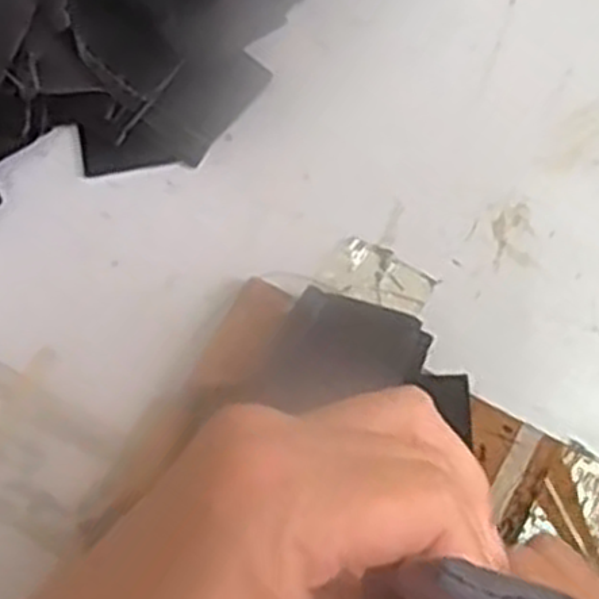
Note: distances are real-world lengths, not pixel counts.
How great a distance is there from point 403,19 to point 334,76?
0.152ft

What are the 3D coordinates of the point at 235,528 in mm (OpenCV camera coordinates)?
(-11, 41, 184)

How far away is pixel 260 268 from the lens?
0.456 m

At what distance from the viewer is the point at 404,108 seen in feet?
1.563

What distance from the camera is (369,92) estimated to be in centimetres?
47.7

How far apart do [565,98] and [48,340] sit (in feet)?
0.871

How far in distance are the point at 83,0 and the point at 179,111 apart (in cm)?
6.3

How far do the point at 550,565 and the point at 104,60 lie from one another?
0.309 meters

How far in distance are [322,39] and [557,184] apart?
0.132 meters

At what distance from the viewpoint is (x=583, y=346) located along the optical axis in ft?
1.435

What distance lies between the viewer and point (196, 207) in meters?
0.470

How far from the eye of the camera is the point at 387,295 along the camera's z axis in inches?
17.72

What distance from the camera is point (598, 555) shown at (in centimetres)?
40.2

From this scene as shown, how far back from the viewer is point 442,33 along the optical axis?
48.5 centimetres

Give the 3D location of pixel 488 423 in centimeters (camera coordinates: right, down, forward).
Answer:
(8.0, 5.2, 42.0)

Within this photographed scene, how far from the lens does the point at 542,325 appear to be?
441 mm

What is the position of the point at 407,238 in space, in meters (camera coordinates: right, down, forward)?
(0.050, -0.028, 0.458)
